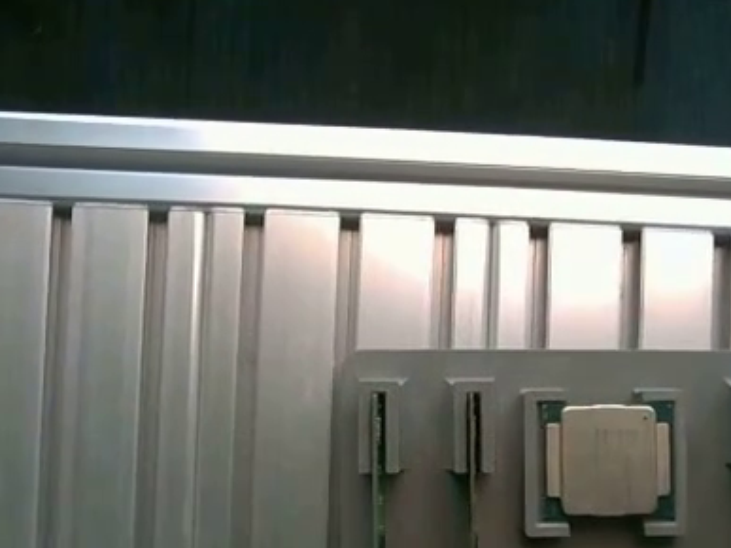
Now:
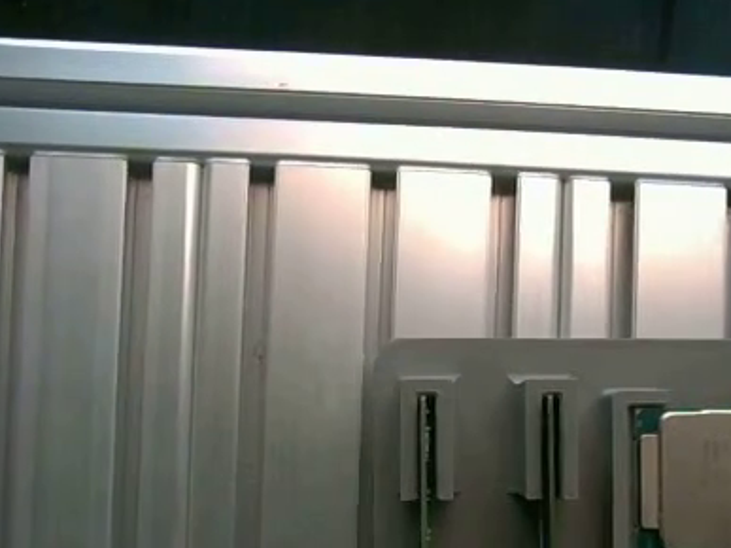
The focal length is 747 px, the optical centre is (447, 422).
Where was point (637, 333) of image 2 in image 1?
[549, 344]
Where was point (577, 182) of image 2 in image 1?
[502, 225]
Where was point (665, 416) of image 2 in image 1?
[565, 410]
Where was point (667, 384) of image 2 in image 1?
[568, 385]
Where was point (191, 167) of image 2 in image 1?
[198, 214]
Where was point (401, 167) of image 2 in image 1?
[363, 214]
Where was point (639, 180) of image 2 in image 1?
[552, 224]
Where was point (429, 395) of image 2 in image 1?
[380, 394]
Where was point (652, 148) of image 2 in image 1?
[562, 198]
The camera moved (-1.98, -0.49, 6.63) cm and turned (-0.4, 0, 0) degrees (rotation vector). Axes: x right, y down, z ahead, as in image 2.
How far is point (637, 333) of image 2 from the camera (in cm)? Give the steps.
Same point in image 1: (549, 344)
Lens distortion: small
With the camera's turn undone = (549, 344) rotated by (0.4, 0, 0) degrees = (549, 339)
Disparity in x = 549 - 637 = -88 px
Pixels from centre = 549 - 447 = 102 px
Depth = (focal length · move right - pixels from centre · move ahead) / disparity = (747 · (-1.98) - 102 · 6.63) / (-88) = (-1479.06 - 676.26) / (-88) = -2155.32 / (-88) = 24.5 cm
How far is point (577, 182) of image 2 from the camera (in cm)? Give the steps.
Same point in image 1: (502, 225)
Lens distortion: small
With the camera's turn undone = (502, 225) rotated by (0.4, 0, 0) degrees = (502, 219)
Disparity in x = 502 - 577 = -75 px
Pixels from centre = 502 - 447 = 55 px
Depth = (focal length · move right - pixels from centre · move ahead) / disparity = (747 · (-1.98) - 55 · 6.63) / (-75) = (-1479.06 - 364.65) / (-75) = -1843.71 / (-75) = 24.6 cm
